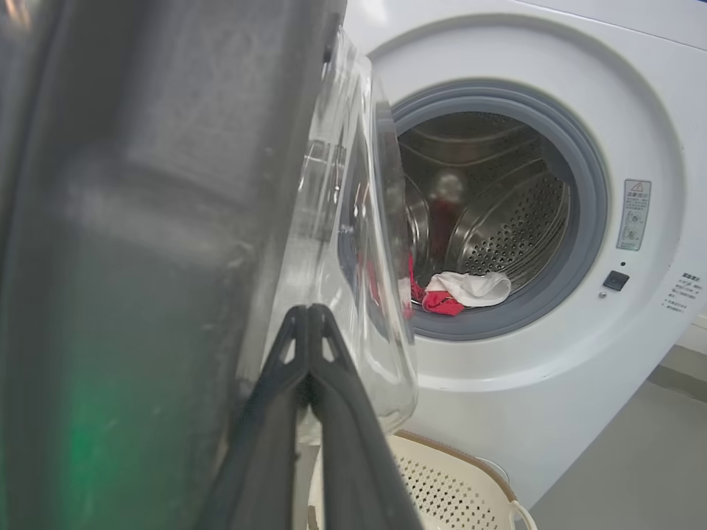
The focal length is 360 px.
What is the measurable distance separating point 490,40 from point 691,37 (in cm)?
18.2

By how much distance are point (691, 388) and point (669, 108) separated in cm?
122.4

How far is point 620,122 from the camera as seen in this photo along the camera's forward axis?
40.1 centimetres

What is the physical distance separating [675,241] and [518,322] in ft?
0.626

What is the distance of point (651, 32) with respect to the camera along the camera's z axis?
1.170ft

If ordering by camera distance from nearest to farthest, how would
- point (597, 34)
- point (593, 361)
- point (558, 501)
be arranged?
1. point (597, 34)
2. point (593, 361)
3. point (558, 501)

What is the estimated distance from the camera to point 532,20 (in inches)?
14.25

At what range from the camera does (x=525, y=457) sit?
1.885ft

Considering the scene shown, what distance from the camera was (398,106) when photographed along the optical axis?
43.0 cm

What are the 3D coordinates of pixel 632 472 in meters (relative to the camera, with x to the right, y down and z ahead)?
(0.622, 0.463, 0.853)

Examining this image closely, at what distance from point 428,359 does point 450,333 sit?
57mm

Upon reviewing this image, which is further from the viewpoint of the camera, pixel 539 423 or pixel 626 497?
pixel 626 497

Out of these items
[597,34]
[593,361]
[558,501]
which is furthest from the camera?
[558,501]

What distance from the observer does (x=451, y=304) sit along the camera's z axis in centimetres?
57.0

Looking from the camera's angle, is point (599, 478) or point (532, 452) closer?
point (532, 452)

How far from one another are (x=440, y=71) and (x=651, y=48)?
19.7cm

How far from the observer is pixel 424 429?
1.951 ft

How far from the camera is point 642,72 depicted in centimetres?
36.9

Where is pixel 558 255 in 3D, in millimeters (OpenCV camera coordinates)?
(259, -11, 485)

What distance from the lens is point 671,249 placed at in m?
0.430

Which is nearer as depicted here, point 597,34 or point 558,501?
point 597,34

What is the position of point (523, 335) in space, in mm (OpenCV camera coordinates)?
(231, 97, 520)

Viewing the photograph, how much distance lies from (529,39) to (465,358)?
40.8 centimetres
